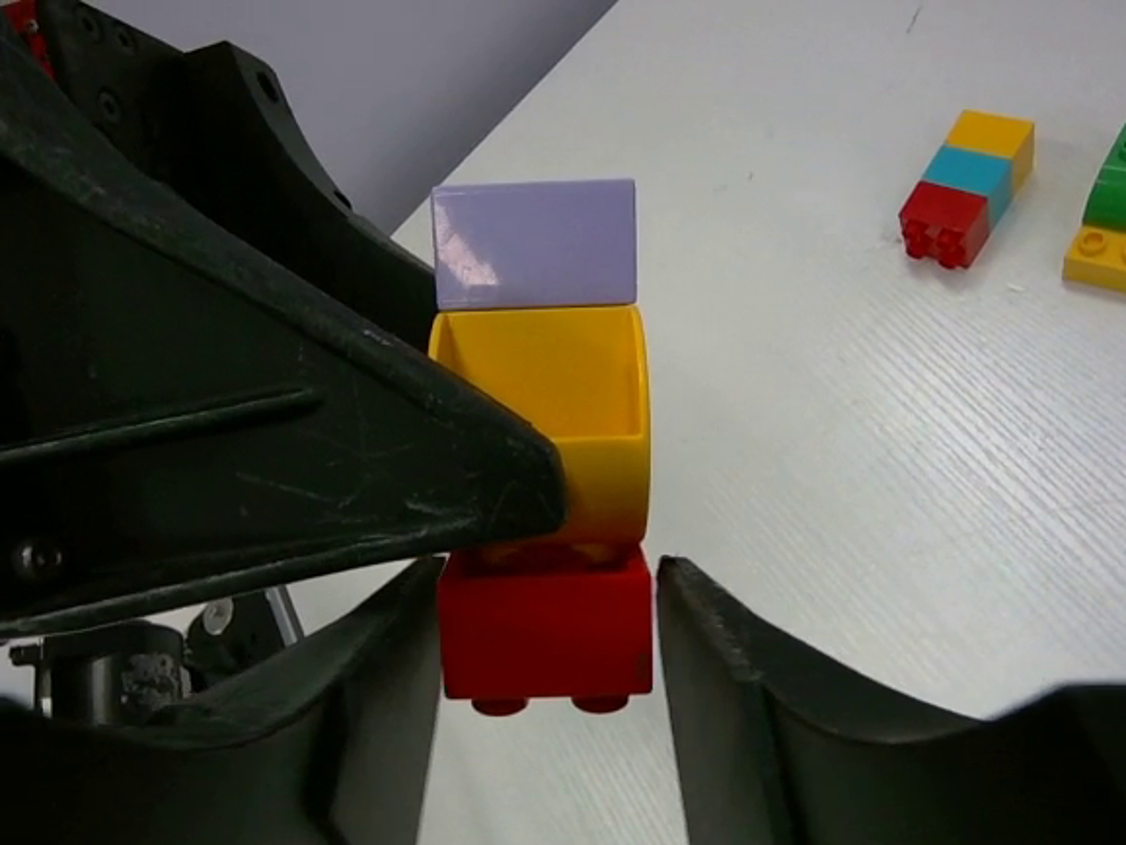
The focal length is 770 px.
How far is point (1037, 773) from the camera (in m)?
0.036
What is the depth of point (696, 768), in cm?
10.5
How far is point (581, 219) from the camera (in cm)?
11.8
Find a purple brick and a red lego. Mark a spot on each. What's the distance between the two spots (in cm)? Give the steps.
Purple brick: pixel (532, 244), depth ≈ 11.9 cm
Red lego: pixel (943, 222), depth ≈ 33.8 cm
Offset across the image ≈ 19.2 cm
Depth offset = 33.8 - 11.9 = 21.9 cm
Total distance = sqrt(offset across the image^2 + depth offset^2) = sqrt(19.2^2 + 21.9^2) = 29.1 cm
